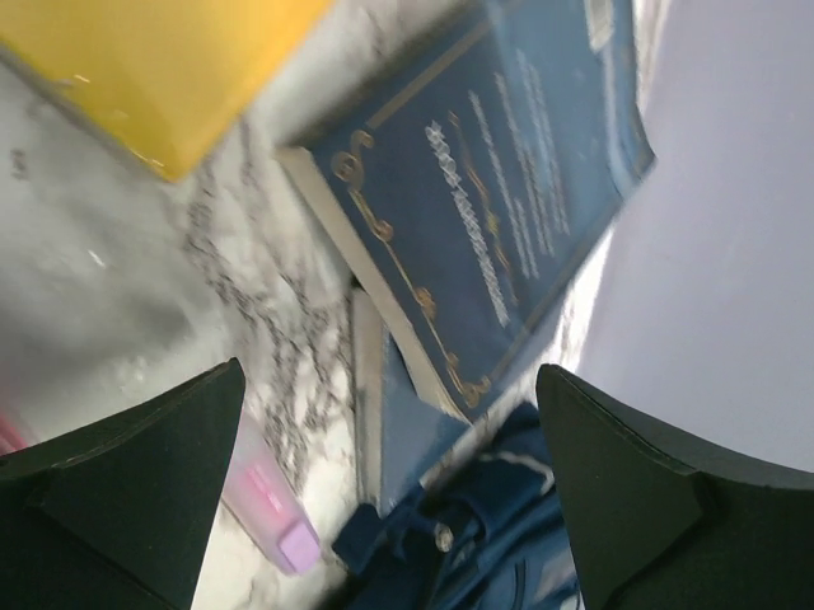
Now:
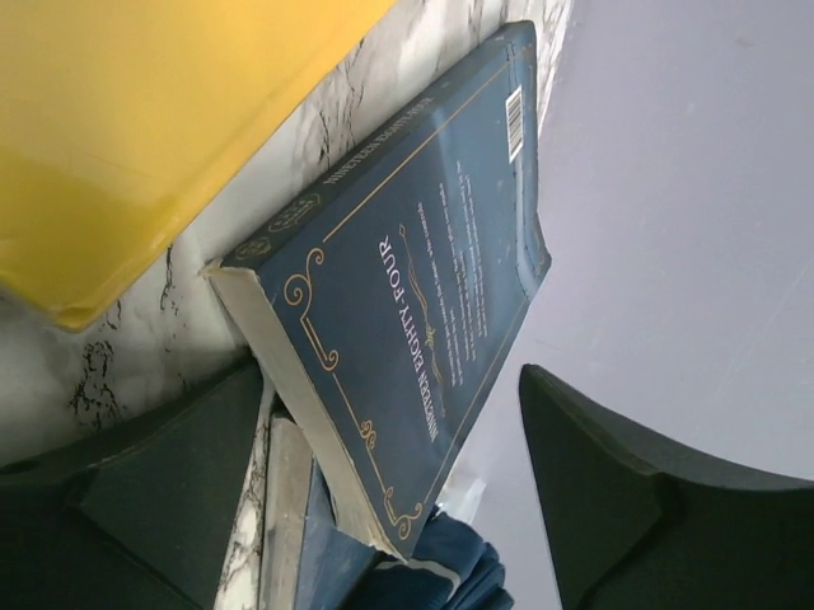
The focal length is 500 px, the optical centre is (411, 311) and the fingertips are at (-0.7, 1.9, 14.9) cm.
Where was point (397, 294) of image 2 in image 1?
[449, 177]
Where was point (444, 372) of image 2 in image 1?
[512, 261]
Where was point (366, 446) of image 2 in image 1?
[423, 312]
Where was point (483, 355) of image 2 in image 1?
[564, 252]
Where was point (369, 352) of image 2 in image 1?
[421, 228]
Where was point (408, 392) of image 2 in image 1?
[469, 271]
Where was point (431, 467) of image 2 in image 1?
[500, 347]
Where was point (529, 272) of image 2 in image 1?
[626, 171]
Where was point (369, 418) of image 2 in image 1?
[426, 288]
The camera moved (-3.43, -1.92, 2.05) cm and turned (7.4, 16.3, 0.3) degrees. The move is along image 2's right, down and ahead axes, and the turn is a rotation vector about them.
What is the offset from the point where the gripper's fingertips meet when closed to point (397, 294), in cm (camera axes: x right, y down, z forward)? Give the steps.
Same point in image 1: (449, 177)
Lens distortion: small
With the camera's turn undone = (449, 177) rotated by (-7.4, -16.3, -0.3) degrees = (305, 243)
Shift in x = 305 - 397 = -92 px
Pixels from centre = 305 - 411 = -106 px
Depth = (focal length × move right - pixels from centre × move ahead) / shift = (500 × (-3.43) - (-106) × 2.05) / (-92) = (-1715 - (-217.3)) / (-92) = -1497.7 / (-92) = 16.3 cm
Right of the camera = (x - centre x) × depth / focal length = (397 - 411) × 16.3 / 500 = -0.5 cm
Down from the camera = (y - centre y) × depth / focal length = (294 - 311) × 16.3 / 500 = -0.6 cm
Offset = (right, down, depth) - fingertips = (-0.5, -0.6, 16.3) - (-0.7, 1.9, 14.9) = (0.2, -2.5, 1.4) cm
Between the fingers? no
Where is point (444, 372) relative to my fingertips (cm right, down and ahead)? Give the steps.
Same point in image 1: (512, 261)
Lens distortion: small
With the camera's turn undone = (512, 261) rotated by (-7.4, -16.3, -0.3) degrees = (368, 326)
Shift in x = 368 - 444 = -76 px
Pixels from centre = 368 - 411 = -43 px
Depth = (focal length × move right - pixels from centre × move ahead) / shift = (500 × (-3.43) - (-43) × 2.05) / (-76) = (-1715 - (-88.15)) / (-76) = -1626.85 / (-76) = 21.4 cm
Right of the camera = (x - centre x) × depth / focal length = (444 - 411) × 21.4 / 500 = 1.4 cm
Down from the camera = (y - centre y) × depth / focal length = (372 - 311) × 21.4 / 500 = 2.6 cm
Offset = (right, down, depth) - fingertips = (1.4, 2.6, 21.4) - (-0.7, 1.9, 14.9) = (2.1, 0.7, 6.5) cm
Between the fingers? no
